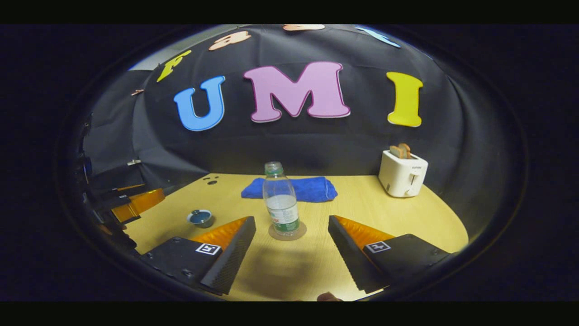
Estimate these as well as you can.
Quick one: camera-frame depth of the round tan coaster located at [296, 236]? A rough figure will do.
12 inches.

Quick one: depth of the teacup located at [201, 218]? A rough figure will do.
13 inches.

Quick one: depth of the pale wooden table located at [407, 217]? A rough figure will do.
11 inches.

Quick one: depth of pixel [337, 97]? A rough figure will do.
17 inches.

